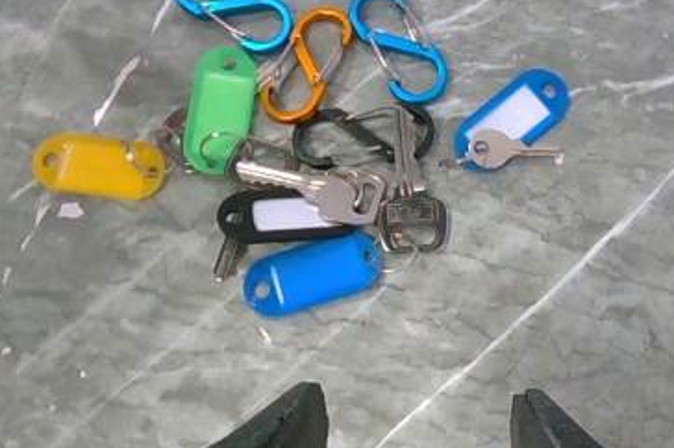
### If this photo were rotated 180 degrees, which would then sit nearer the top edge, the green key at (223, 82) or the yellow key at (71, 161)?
the yellow key

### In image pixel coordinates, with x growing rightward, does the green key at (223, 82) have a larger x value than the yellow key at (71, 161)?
yes

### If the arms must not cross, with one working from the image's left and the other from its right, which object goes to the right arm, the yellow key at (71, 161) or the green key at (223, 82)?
the green key

